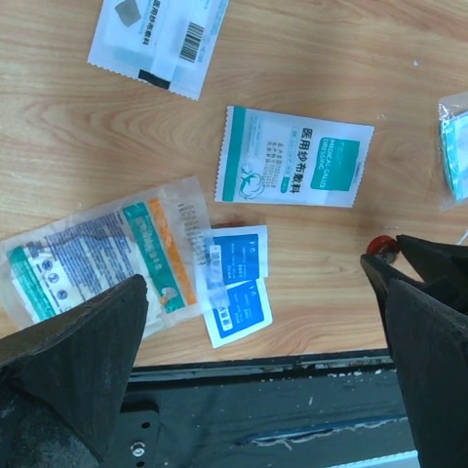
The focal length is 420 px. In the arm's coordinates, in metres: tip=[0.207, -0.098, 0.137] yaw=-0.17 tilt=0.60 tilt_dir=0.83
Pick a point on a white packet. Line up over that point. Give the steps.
White packet: pixel (292, 156)
Where the gripper would land: (193, 191)
Error right in the image ≈ 0.066 m
Error up in the image ≈ 0.017 m
Image right, in the arm's axes = (cos(yaw), sin(yaw)) = (cos(-0.17), sin(-0.17)) = (0.986, -0.169)
Image up, in the arm's axes = (-sin(yaw), cos(yaw)) = (0.169, 0.986)
Move = error right × image right + error up × image up = 0.066 × (0.986, -0.169) + 0.017 × (0.169, 0.986) = (0.068, 0.006) m
Goal = tip + move = (0.207, -0.098) + (0.068, 0.006) = (0.275, -0.092) m
Distance to move = √(0.068² + 0.006²) = 0.068 m
Lined up before the move (within 0.02 m)? 0.068 ≥ 0.02, so no
